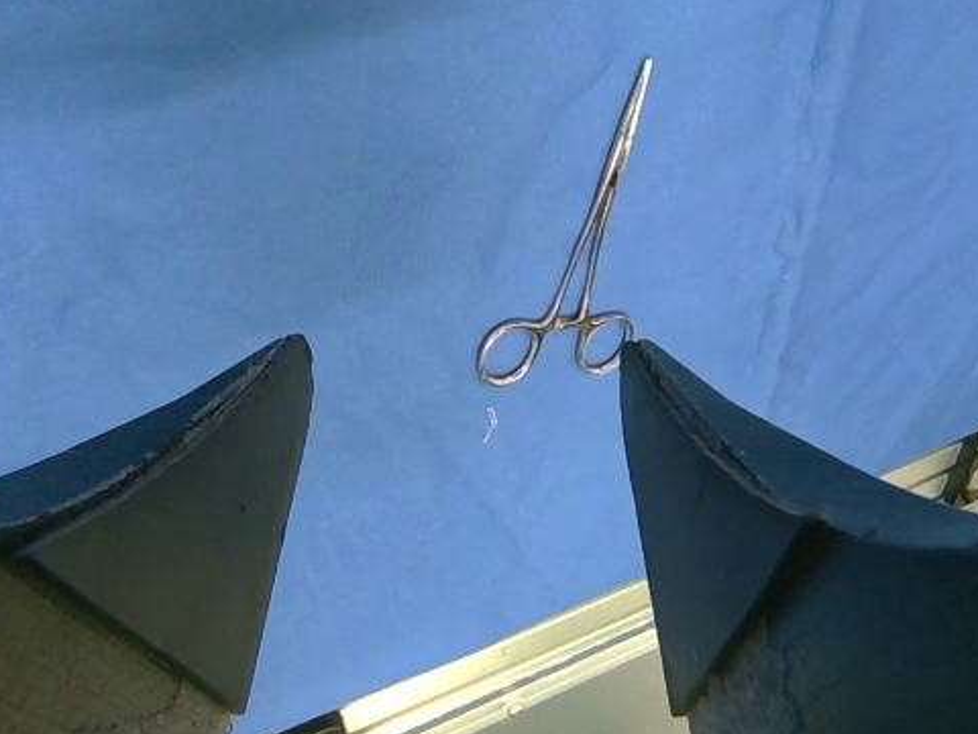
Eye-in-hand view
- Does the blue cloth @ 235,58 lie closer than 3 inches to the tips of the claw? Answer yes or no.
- no
